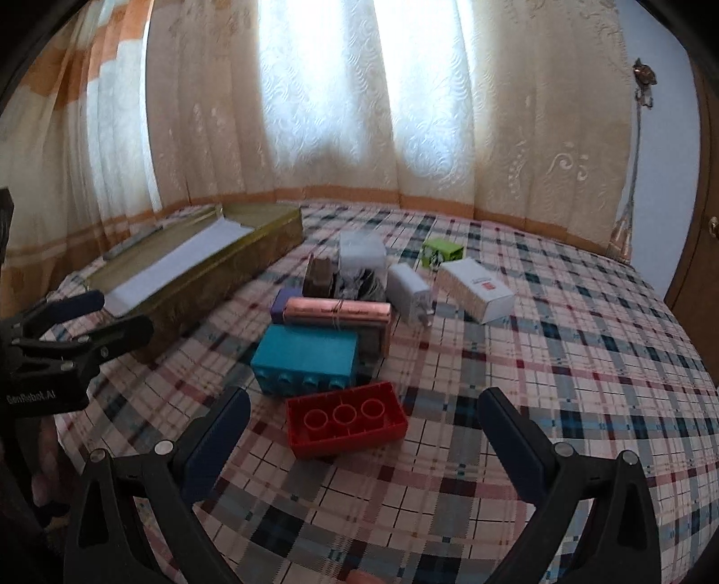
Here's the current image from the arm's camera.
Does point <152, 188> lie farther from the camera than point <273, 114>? Yes.
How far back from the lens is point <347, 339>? That's 0.177 meters.
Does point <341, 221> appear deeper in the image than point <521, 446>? Yes.
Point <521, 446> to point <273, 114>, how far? I get 0.613 meters.
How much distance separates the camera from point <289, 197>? I'd say 0.568 meters.
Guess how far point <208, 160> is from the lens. Somewhere near 0.551 meters.
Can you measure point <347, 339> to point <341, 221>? About 0.329 meters.
